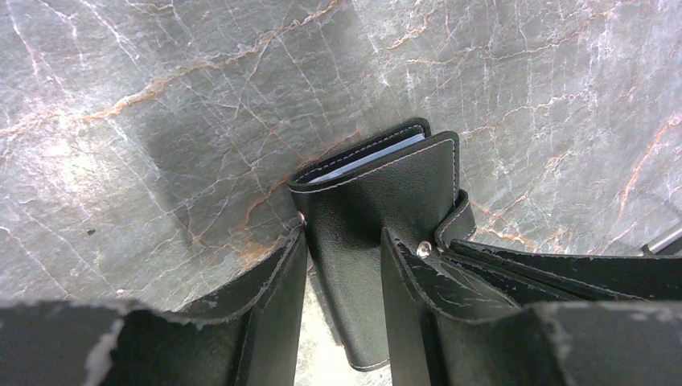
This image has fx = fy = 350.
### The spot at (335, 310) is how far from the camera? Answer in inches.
About 6.3 in.

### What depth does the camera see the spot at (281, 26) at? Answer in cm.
About 12.5 cm.

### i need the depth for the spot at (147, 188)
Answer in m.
About 0.119 m.

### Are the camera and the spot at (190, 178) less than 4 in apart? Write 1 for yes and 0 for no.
0

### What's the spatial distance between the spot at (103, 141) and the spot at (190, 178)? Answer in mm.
About 28 mm.

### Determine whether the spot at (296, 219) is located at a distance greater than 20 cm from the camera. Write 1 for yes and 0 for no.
0

